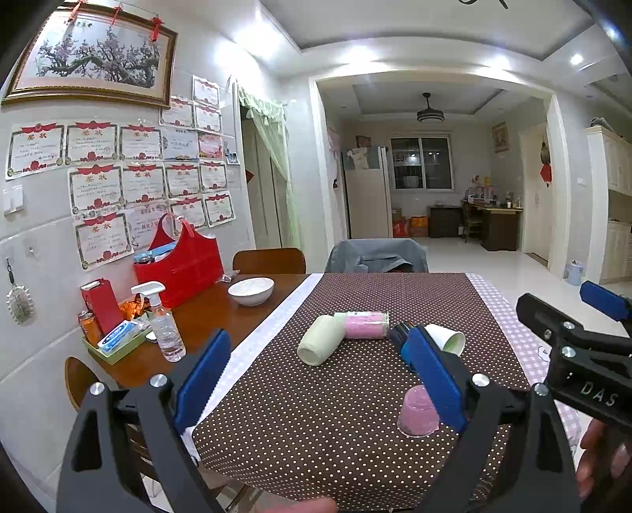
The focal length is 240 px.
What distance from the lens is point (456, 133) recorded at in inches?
156.91

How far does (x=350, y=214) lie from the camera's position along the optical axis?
4093 millimetres

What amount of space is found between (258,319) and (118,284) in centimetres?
65.1

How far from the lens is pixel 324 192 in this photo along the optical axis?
2.540m

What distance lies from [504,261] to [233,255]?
3.451 m

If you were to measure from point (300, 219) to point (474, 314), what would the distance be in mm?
2264

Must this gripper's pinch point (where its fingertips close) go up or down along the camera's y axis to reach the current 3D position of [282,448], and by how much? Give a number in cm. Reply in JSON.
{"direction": "down", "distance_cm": 24.8}

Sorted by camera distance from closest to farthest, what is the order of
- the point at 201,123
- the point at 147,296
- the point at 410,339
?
the point at 410,339
the point at 147,296
the point at 201,123

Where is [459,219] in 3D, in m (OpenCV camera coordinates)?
(2.809, -0.898, 4.208)

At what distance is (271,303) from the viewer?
0.830 metres

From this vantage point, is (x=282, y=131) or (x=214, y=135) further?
(x=282, y=131)

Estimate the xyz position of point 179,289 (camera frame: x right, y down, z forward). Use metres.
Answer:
(-0.569, 0.102, 0.884)

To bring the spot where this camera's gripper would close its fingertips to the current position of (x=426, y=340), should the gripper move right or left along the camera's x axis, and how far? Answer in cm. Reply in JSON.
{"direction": "right", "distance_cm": 4.7}

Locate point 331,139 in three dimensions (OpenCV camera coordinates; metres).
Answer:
(0.186, -1.723, 3.033)

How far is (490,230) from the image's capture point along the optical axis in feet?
10.429

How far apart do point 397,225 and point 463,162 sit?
2081mm

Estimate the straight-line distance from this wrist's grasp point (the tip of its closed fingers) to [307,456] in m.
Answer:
0.287

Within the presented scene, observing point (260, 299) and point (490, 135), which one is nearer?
point (260, 299)

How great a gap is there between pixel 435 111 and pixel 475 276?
343.4 centimetres

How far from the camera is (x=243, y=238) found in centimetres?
171.8

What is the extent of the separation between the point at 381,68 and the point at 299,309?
8.774 ft

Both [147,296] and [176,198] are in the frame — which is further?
[176,198]

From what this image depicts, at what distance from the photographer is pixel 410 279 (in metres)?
0.882

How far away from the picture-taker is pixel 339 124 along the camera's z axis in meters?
3.740

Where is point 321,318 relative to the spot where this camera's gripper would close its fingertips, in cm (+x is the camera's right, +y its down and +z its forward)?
(0.9, 8.8, 41.1)

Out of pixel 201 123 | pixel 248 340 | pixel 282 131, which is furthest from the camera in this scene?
pixel 282 131

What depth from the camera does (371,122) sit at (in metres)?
4.415
